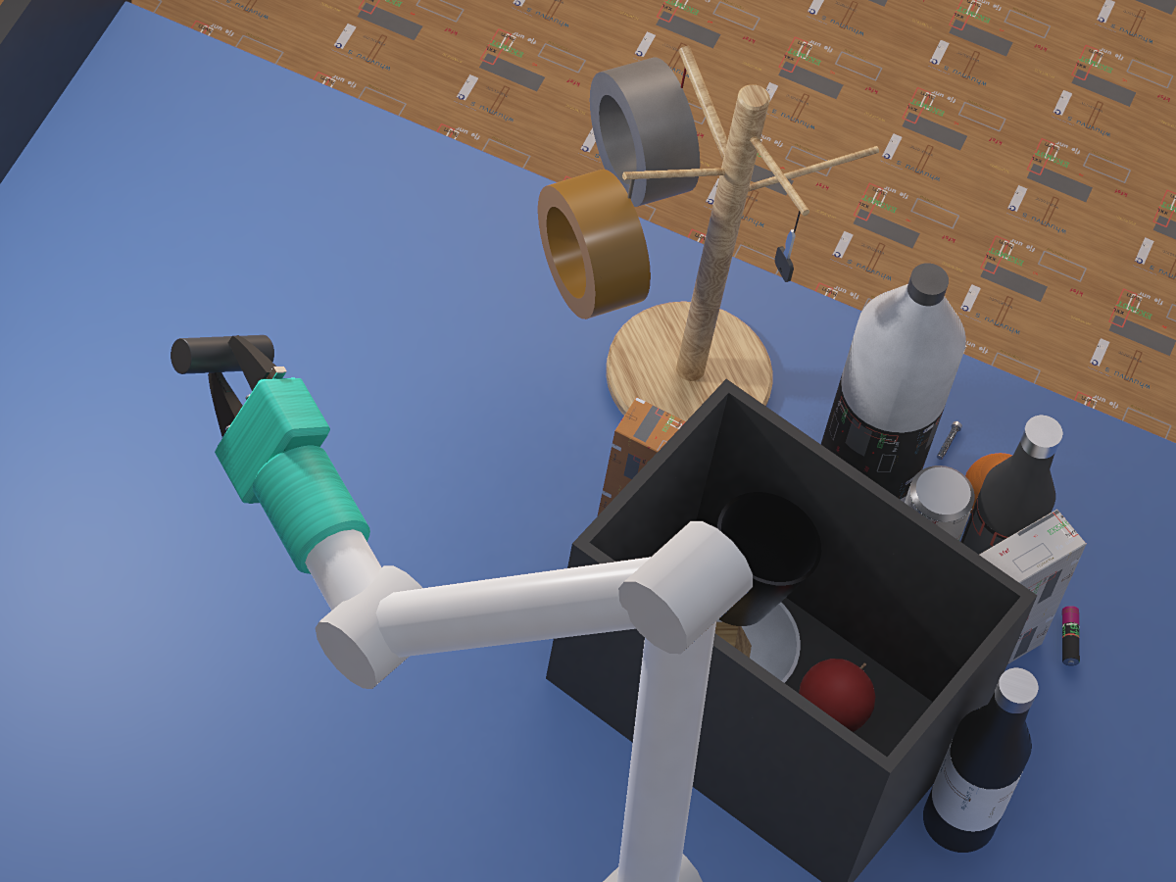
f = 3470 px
Question: Let me know the depth of the cup at pixel (768, 551).
a) 8.8 metres
b) 6.0 metres
c) 2.8 metres
d) 4.1 metres
Answer: c)

Question: What's the extra depth of the surface at (992, 361) beyond the surface at (833, 504)?
a) 2.3 metres
b) 1.2 metres
c) 4.1 metres
Answer: b)

Question: Depth of the surface at (841, 637) from the viewer?
a) 2.0 metres
b) 1.0 metres
c) 1.5 metres
d) 2.9 metres
Answer: d)

Question: What is the depth value of the battery at pixel (1070, 636)?
a) 2.9 metres
b) 13.1 metres
c) 7.9 metres
d) 4.8 metres
Answer: a)

Question: Tell me the distance from the viewpoint to the bottle at pixel (982, 766).
a) 2.7 metres
b) 4.3 metres
Answer: a)

Question: Can you tell how far the surface at (1054, 93) is from the camera?
a) 4.2 metres
b) 32.4 metres
c) 16.4 metres
d) 8.3 metres
Answer: a)

Question: What distance is the surface at (956, 57) from the camera at?
a) 4.2 metres
b) 8.4 metres
c) 16.8 metres
Answer: a)

